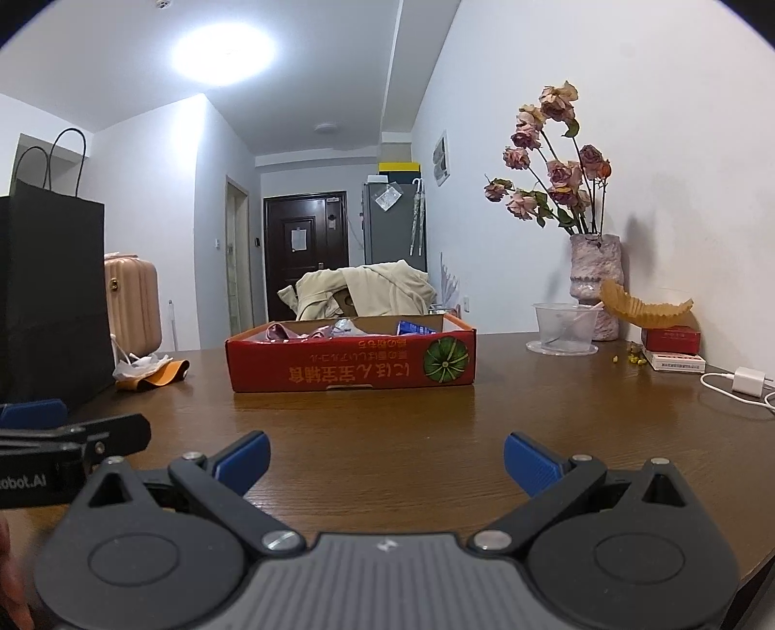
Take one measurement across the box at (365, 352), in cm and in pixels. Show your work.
Physical size ≈ 32.1 cm
Opposite edges: (227, 359), (476, 348)
Apparent size = √((476 − 227)² + (359 − 348)²) = 249 px
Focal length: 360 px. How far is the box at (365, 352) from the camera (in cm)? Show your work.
Depth = focal length × physical size / apparent size = 360 × 32.1 / 249 = 46.4 cm
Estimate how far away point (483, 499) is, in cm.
21.2
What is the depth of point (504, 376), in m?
0.48
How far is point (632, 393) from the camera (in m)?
0.37
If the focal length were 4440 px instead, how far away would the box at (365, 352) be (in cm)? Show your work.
Depth = focal length × physical size / apparent size = 4440 × 32.1 / 249 = 572.4 cm
